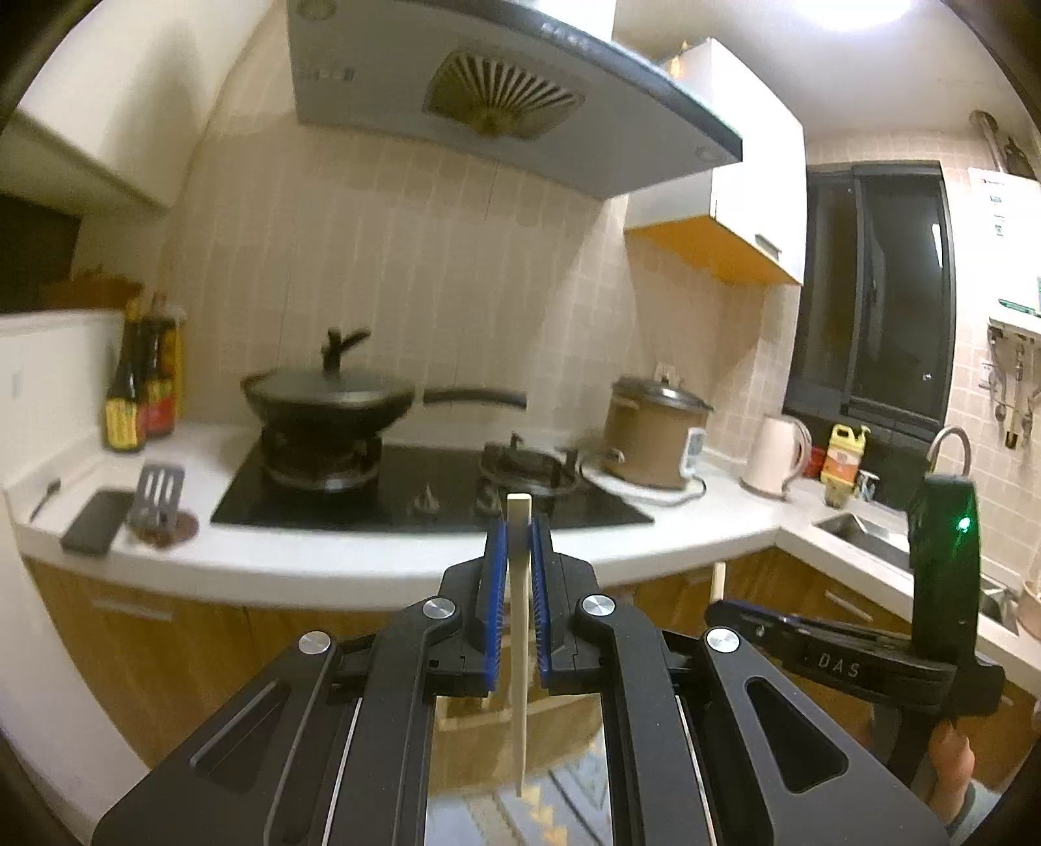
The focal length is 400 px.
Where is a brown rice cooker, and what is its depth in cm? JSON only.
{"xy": [656, 424], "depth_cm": 89.5}
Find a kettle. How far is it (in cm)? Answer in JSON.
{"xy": [779, 459], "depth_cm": 99.3}
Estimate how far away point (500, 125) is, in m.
0.665
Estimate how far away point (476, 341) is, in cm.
100.2
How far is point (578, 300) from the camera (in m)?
1.093
